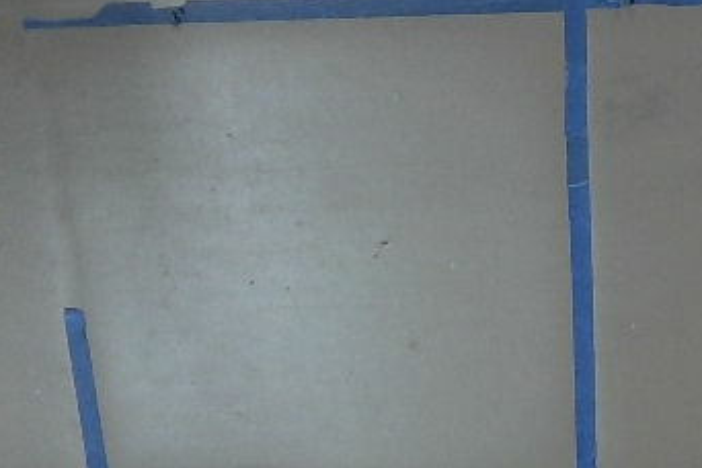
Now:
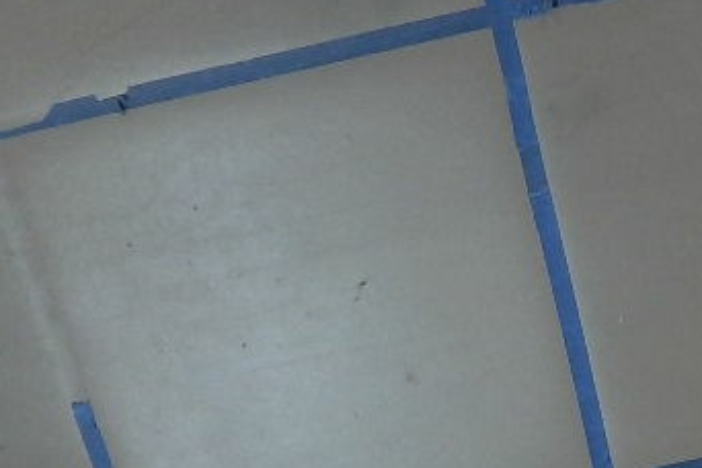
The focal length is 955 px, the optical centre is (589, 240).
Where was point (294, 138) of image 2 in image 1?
[344, 84]
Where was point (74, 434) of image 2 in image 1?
[61, 340]
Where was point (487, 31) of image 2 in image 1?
[558, 14]
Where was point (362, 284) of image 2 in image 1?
[383, 242]
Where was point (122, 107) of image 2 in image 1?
[176, 20]
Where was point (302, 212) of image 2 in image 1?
[338, 159]
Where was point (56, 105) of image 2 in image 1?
[108, 5]
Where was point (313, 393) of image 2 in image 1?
[312, 342]
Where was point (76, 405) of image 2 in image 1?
[69, 311]
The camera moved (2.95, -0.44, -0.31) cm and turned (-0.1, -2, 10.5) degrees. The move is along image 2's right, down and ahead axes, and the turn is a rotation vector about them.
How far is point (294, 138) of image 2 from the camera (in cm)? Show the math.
Match in image 1: (344, 84)
Lens distortion: small
Corrected for the turn = (344, 84) rotated by (0.1, 2, -10.5) degrees = (355, 128)
Parallax in x = 355 - 294 = 61 px
Pixels from centre = 355 - 589 = -234 px
Depth = (focal length * move right - pixels from centre * move ahead) / parallax = (955 * 2.95 - (-234) * (-0.31)) / 61 = (2817.25 - 72.54) / 61 = 2744.71 / 61 = 45.0 cm
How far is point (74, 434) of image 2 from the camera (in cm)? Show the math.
Match in image 1: (61, 340)
Lens distortion: small
Corrected for the turn = (61, 340) rotated by (0.1, 2, -10.5) degrees = (130, 426)
Parallax in x = 130 - 74 = 56 px
Pixels from centre = 130 - 589 = -459 px
Depth = (focal length * move right - pixels from centre * move ahead) / parallax = (955 * 2.95 - (-459) * (-0.31)) / 56 = (2817.25 - 142.29) / 56 = 2674.96 / 56 = 47.8 cm
